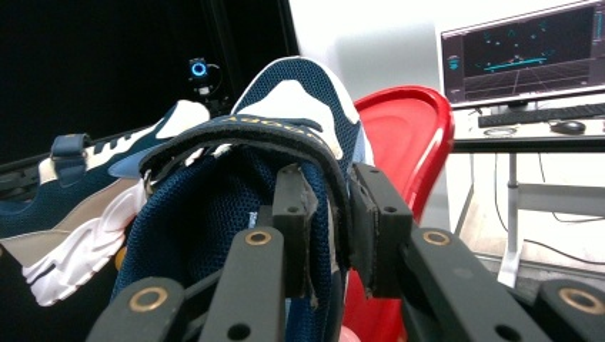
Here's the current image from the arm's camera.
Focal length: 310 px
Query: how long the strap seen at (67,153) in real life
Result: about 43 millimetres
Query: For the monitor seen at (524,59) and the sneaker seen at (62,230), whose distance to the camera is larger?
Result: the monitor
